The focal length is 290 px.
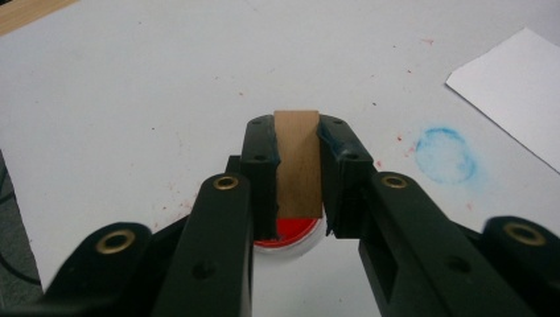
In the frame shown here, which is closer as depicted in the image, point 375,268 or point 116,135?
point 375,268

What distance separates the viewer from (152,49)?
29.4cm

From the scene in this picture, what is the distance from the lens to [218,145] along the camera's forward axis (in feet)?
0.794

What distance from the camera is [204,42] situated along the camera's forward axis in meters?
0.292

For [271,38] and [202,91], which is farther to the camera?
[271,38]

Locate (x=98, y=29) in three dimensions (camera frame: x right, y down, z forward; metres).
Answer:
(-0.199, -0.142, 0.313)

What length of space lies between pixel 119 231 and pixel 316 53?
0.253 m

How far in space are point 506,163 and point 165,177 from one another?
0.268 meters

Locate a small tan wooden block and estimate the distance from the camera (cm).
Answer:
(297, 161), 10.0 cm

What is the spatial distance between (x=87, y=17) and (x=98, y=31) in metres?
0.029

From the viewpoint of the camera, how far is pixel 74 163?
24.6 centimetres

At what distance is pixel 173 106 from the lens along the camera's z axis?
263 millimetres

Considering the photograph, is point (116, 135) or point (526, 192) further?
point (116, 135)

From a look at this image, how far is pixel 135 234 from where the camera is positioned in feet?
0.204

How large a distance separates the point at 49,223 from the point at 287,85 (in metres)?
0.228

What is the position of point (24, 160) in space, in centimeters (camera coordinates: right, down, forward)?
(-22.6, 0.2, 25.2)

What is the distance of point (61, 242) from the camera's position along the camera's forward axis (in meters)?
0.219

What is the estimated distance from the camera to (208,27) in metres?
0.301
